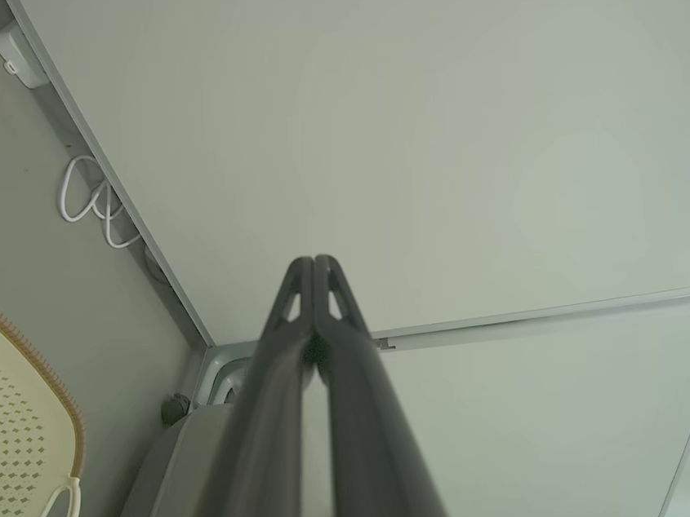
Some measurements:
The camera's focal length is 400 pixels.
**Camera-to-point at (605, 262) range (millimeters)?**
Close to 812 mm.

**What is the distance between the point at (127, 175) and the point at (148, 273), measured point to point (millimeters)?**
Around 259 mm.

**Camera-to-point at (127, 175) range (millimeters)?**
693 mm from the camera.

